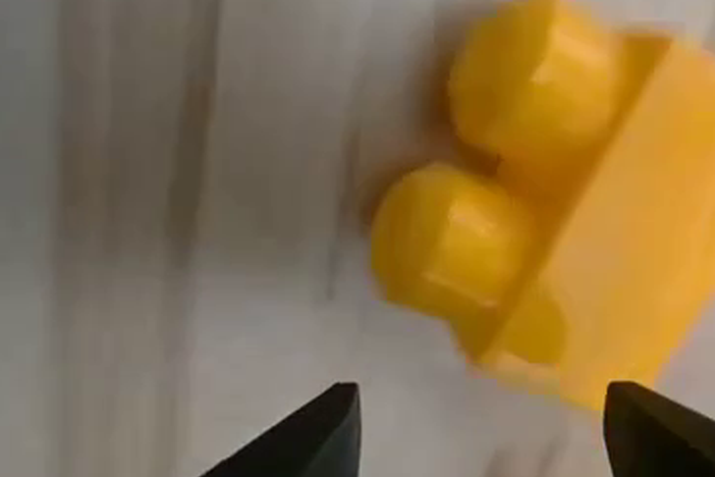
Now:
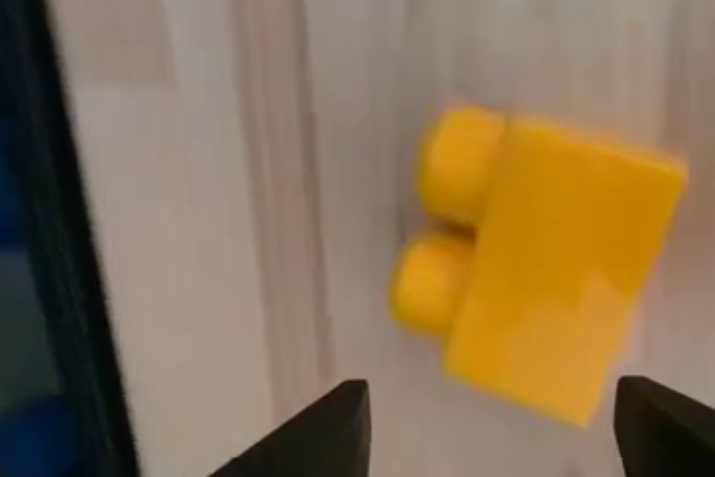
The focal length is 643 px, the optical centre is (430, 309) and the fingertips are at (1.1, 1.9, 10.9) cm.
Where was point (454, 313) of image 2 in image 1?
[514, 291]
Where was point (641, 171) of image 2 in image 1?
out of view
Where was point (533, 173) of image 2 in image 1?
[679, 118]
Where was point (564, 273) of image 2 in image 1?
[664, 253]
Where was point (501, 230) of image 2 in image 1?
[615, 190]
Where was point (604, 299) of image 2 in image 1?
[691, 285]
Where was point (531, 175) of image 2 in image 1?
[676, 121]
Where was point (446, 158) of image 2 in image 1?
[556, 75]
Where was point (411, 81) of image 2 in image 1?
out of view
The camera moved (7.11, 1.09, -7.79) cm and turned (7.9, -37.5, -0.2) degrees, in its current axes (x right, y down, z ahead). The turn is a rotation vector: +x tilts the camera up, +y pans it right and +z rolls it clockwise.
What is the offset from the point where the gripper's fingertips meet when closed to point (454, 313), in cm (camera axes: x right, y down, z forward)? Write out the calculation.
Match in image 1: (514, 291)
Lens distortion: small
Corrected for the turn = (514, 291) rotated by (-7.9, 37.5, 0.2) degrees = (1076, 396)
Disparity in x = 1076 - 454 = 622 px
Pixels from centre = 1076 - 430 = 646 px
Depth = (focal length × move right - pixels from centre × move ahead) / disparity = (643 × 7.11 - 646 × (-7.79)) / 622 = (4571.73 - (-5032.34)) / 622 = 9604.07 / 622 = 15.4 cm
Right of the camera = (x - centre x) × depth / focal length = (454 - 430) × 15.4 / 643 = 0.6 cm
Down from the camera = (y - centre y) × depth / focal length = (313 - 309) × 15.4 / 643 = 0.1 cm
From the fingertips = (right, down, depth) - fingertips = (0.6, 0.1, 15.4) - (1.1, 1.9, 10.9) = (-0.5, -1.8, 4.5) cm
Would the fingertips close on that exact spot? no
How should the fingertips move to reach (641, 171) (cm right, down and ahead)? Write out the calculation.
Match in image 1: out of view, so can't triangulate
Depth by eye ≈ 13.0 cm
Right of the camera = (x - centre x) × depth / focal length = (641 - 430) × 13.0 / 643 = 4.3 cm
Down from the camera = (y - centre y) × depth / focal length = (171 - 309) × 13.0 / 643 = -2.8 cm
From the fingertips = (right, down, depth) - fingertips = (4.3, -2.8, 13.0) - (1.1, 1.9, 10.9) = (3.2, -4.7, 2.1) cm
Would the fingertips close on that exact spot? no
